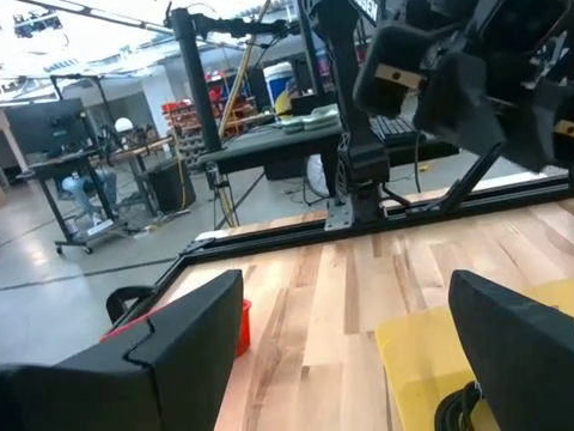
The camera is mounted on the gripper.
Query: What is the distance between the camera and the point at (469,113) in millimetres? A rough figure will do.
Result: approx. 242 mm
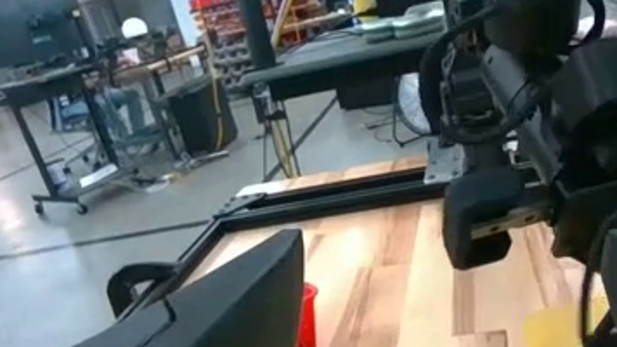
Query: What is the distance between the camera and the point at (165,167) in millimetres? A rough figure will do.
Result: approx. 4102 mm
